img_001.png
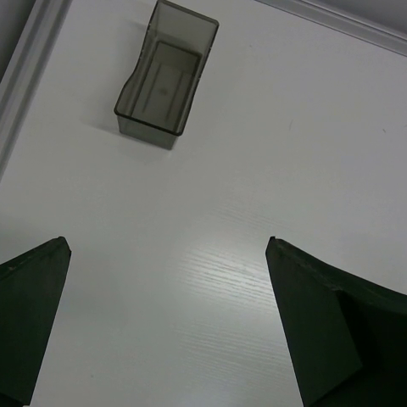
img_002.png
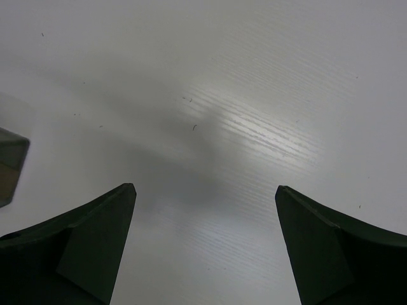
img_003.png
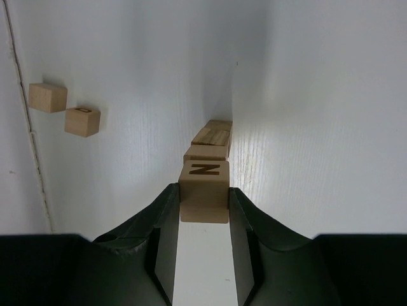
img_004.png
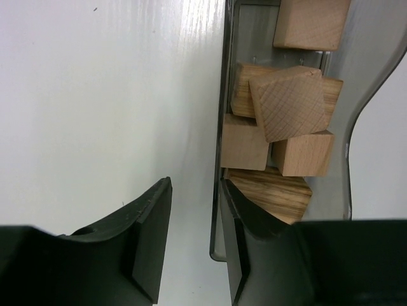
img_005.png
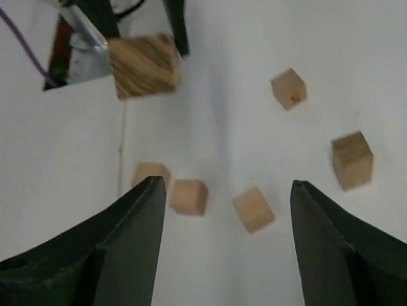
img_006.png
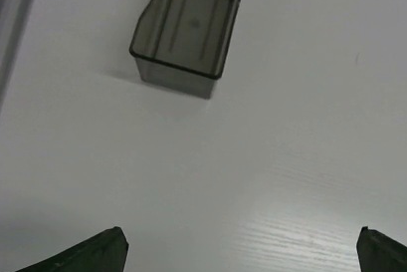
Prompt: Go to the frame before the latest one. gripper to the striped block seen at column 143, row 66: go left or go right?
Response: left

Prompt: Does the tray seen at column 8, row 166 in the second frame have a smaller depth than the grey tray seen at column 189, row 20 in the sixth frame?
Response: yep

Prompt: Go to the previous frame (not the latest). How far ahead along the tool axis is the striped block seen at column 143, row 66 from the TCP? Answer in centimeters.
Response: 8 cm

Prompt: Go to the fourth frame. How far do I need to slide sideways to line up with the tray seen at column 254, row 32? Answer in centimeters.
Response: 4 cm to the right

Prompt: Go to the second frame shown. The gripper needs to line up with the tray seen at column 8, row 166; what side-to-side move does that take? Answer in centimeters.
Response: 18 cm to the left

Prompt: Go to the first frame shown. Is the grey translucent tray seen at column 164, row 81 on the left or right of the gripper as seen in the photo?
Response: left

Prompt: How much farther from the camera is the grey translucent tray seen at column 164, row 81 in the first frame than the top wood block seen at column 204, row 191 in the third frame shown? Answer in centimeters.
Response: 30 cm

